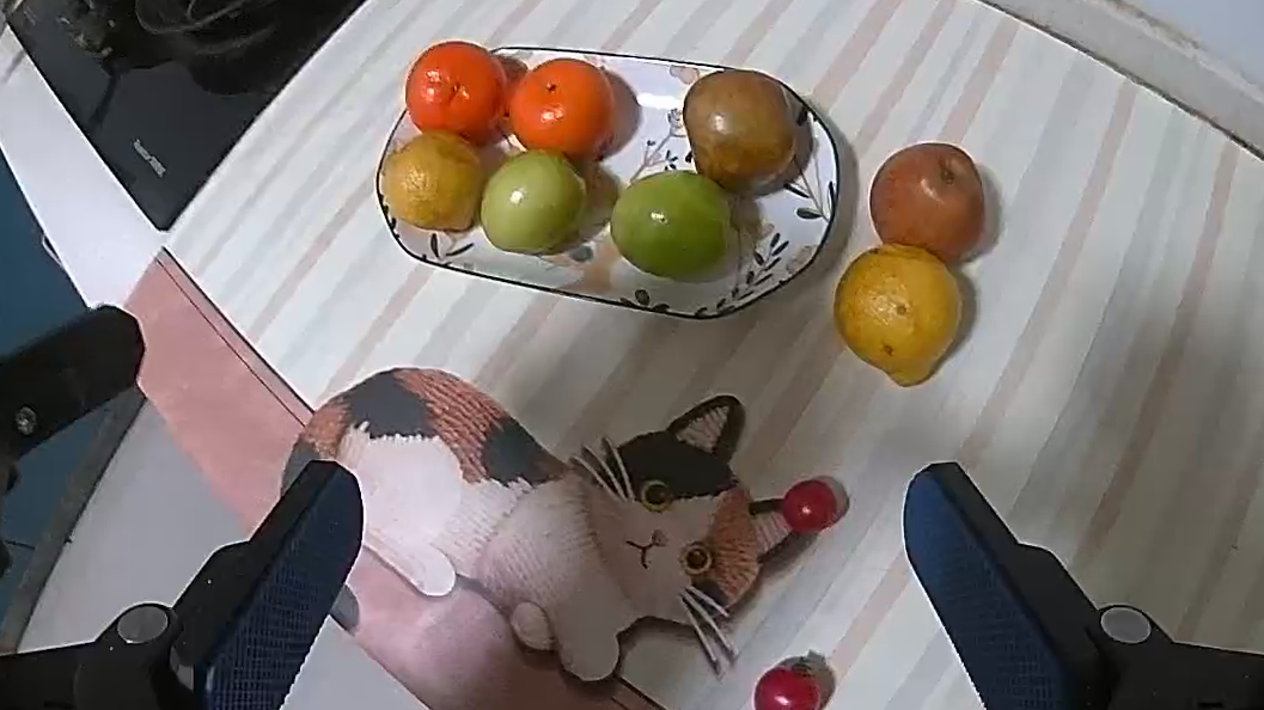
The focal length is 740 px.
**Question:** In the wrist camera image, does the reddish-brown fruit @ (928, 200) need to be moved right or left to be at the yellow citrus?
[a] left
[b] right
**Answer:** a

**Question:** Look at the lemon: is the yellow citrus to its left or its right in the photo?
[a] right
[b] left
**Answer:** b

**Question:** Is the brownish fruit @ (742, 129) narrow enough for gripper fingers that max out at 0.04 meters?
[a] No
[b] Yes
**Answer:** a

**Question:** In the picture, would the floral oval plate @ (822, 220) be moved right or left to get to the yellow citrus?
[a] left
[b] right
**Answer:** a

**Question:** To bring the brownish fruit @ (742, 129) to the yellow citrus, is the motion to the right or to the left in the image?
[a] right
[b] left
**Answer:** b

